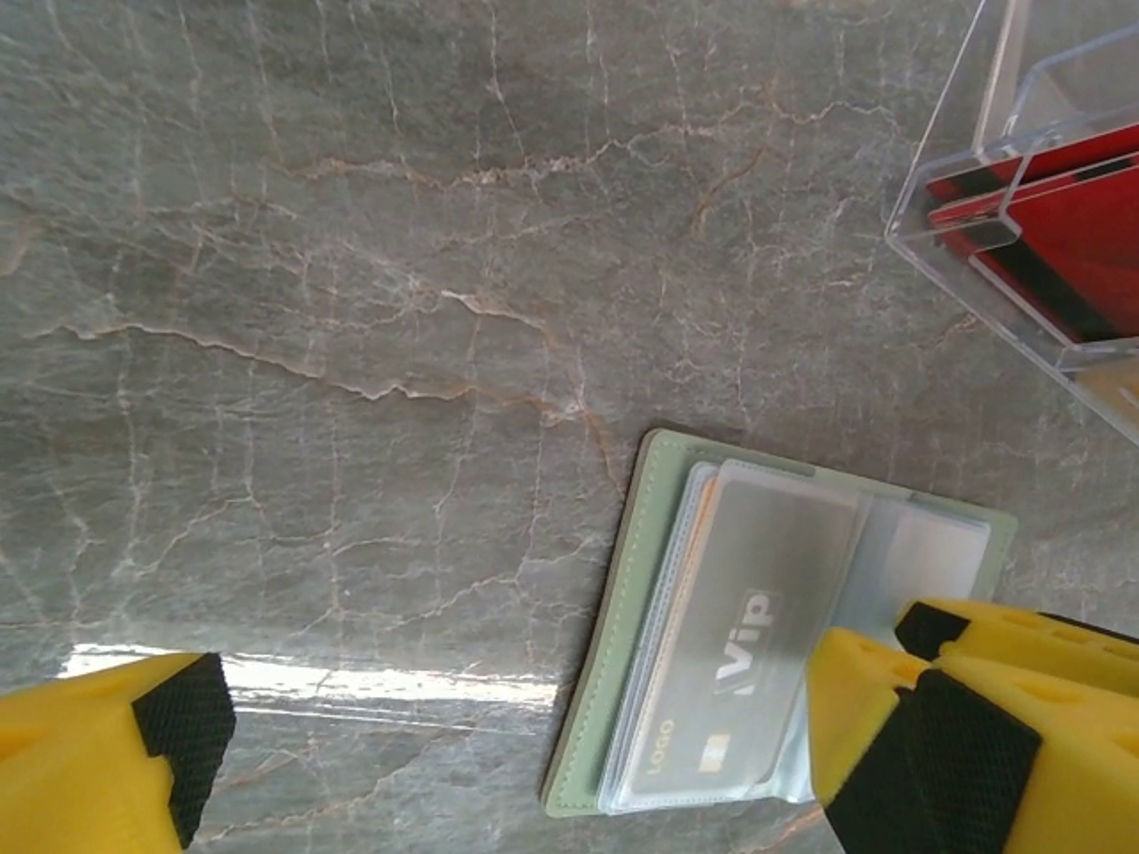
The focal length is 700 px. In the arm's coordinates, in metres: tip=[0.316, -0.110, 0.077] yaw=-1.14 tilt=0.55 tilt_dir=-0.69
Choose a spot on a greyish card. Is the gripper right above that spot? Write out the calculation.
Greyish card: at (757, 605)
Spot straight below the gripper: (420, 531)
Gap right in the picture ≈ 0.088 m
Gap up in the picture ≈ -0.035 m
Picture right, in the arm's axes = (cos(yaw), sin(yaw)) = (cos(-1.14), sin(-1.14)) = (0.418, -0.909)
Picture up, in the arm's axes = (-sin(yaw), cos(yaw)) = (0.909, 0.418)
Move = gap right × picture right + gap up × picture up = 0.088 × (0.418, -0.909) + (-0.035) × (0.909, 0.418) = (0.005, -0.095) m
Goal = tip + move = (0.316, -0.110) + (0.005, -0.095) = (0.321, -0.205) m
Distance to move = √(0.005² + (-0.095)²) = 0.095 m
Lined up (within 0.02 m)? 0.095 ≥ 0.02, so no
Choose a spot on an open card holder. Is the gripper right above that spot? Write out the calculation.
Open card holder: at (605, 703)
Spot straight below the gripper: (420, 531)
Gap right in the picture ≈ 0.043 m
Gap up in the picture ≈ -0.054 m
Picture right, in the arm's axes = (cos(yaw), sin(yaw)) = (cos(-1.14), sin(-1.14)) = (0.418, -0.909)
Picture up, in the arm's axes = (-sin(yaw), cos(yaw)) = (0.909, 0.418)
Move = gap right × picture right + gap up × picture up = 0.043 × (0.418, -0.909) + (-0.054) × (0.909, 0.418) = (-0.031, -0.062) m
Goal = tip + move = (0.316, -0.110) + (-0.031, -0.062) = (0.285, -0.172) m
Distance to move = √((-0.031)² + (-0.062)²) = 0.069 m
Lined up (within 0.02 m)? 0.069 ≥ 0.02, so no
